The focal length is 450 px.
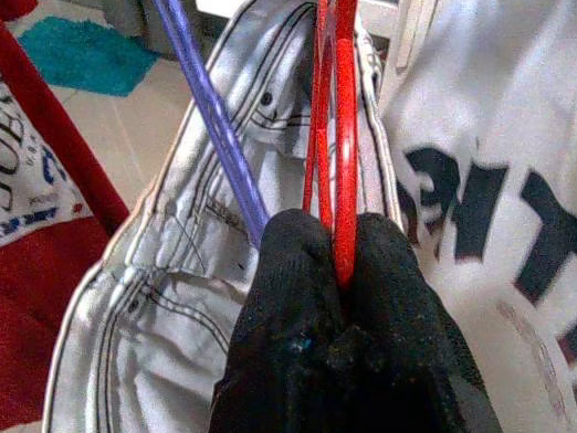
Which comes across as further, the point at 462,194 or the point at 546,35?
the point at 462,194

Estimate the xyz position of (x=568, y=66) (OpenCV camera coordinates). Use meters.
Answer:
(0.137, -0.074, 0.215)

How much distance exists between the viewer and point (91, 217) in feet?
1.619

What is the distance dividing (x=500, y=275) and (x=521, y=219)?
41 mm

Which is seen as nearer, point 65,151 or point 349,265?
point 349,265

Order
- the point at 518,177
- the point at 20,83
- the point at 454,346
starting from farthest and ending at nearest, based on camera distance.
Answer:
the point at 20,83, the point at 518,177, the point at 454,346

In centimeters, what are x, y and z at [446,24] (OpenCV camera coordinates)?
(9.8, -12.0, 27.5)

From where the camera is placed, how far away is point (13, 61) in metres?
0.423

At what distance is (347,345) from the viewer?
0.062 m

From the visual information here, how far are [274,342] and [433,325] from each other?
23 mm

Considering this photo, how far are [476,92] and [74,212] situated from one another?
1.297ft

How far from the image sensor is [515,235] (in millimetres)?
261

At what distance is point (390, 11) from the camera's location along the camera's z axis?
813 mm

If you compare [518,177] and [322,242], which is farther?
[518,177]

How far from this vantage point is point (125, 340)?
0.226 metres

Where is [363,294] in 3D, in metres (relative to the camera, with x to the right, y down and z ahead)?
(0.012, 0.013, 0.073)

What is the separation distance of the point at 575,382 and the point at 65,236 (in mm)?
437

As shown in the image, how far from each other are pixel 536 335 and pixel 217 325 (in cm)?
18.4

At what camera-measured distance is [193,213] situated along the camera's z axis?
243 millimetres

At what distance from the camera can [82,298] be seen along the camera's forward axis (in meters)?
0.211

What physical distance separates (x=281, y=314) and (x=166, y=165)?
18.0cm

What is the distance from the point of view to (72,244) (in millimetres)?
461

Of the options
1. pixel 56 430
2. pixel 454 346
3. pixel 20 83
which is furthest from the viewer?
pixel 20 83
